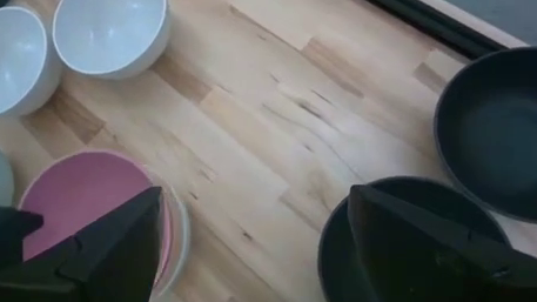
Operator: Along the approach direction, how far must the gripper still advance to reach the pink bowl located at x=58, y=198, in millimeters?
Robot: 232 mm
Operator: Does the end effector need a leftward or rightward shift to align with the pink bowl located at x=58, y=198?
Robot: left
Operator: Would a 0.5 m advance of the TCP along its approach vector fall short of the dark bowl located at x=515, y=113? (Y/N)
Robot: N
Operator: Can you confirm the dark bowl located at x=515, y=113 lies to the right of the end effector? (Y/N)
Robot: Y
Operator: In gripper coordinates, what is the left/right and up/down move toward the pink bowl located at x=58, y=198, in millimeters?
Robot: 170 mm left, then 135 mm down
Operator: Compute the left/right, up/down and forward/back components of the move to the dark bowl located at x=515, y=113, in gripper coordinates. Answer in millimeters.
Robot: 269 mm right, then 52 mm down, then 248 mm forward
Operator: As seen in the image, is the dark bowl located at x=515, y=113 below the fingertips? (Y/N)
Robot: N
